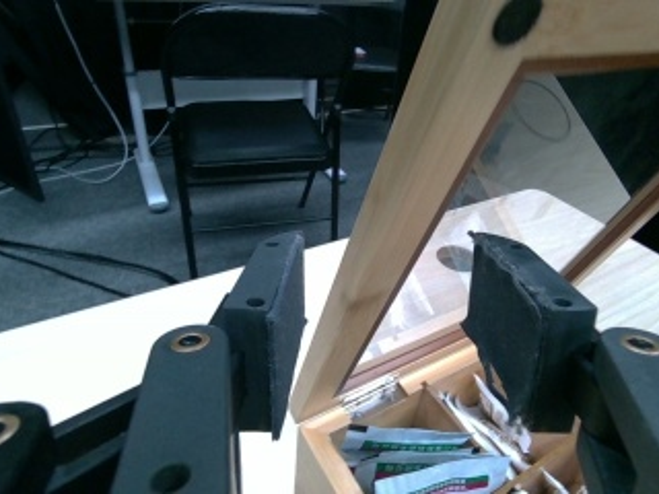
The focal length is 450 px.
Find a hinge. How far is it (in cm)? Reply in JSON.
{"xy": [377, 394], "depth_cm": 26.0}
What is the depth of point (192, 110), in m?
1.33
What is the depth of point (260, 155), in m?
1.16
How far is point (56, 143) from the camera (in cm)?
191.5
